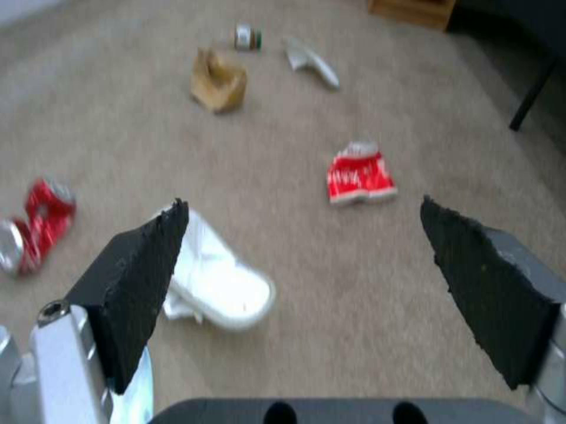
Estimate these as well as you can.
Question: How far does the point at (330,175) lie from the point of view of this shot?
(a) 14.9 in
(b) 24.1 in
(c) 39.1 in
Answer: (b) 24.1 in

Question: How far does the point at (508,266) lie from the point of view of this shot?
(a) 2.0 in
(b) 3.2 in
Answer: (b) 3.2 in

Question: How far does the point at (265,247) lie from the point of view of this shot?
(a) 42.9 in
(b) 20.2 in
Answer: (b) 20.2 in

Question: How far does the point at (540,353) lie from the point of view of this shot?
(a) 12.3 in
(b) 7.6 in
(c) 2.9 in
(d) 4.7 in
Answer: (c) 2.9 in

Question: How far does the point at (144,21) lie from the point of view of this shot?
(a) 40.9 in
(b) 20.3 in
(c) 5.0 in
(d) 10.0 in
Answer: (a) 40.9 in

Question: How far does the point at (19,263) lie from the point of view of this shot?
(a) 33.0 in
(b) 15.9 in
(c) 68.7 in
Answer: (b) 15.9 in

